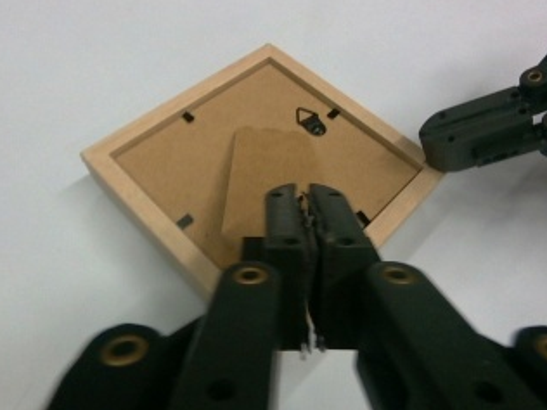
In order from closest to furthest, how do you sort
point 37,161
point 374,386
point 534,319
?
point 374,386
point 534,319
point 37,161

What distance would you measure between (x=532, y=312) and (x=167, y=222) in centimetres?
17.1

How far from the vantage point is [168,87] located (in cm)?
23.1

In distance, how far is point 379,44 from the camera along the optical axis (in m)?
0.270

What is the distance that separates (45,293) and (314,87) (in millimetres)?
161

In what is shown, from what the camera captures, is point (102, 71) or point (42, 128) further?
point (102, 71)

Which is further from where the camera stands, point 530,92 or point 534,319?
point 534,319

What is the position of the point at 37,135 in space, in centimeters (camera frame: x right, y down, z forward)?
(-13.1, -3.8, 20.4)

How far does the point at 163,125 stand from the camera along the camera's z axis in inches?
7.01

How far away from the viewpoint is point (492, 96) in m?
0.155

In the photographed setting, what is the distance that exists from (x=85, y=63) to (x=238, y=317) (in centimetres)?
23.6

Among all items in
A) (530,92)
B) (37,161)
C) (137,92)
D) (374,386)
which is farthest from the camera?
(137,92)

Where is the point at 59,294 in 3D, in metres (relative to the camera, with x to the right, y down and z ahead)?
(-0.094, 0.039, 0.162)

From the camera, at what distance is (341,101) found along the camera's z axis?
19.3 centimetres

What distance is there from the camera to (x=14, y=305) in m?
0.158

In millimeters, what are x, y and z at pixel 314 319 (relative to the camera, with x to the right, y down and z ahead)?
(9, 26, 85)

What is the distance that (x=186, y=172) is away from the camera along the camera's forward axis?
0.549ft

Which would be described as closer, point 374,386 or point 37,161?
point 374,386

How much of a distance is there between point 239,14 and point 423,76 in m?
0.138

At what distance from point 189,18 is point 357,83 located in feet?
0.425

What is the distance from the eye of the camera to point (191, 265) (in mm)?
141

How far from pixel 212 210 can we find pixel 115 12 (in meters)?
0.196

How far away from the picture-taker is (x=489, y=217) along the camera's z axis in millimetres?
202
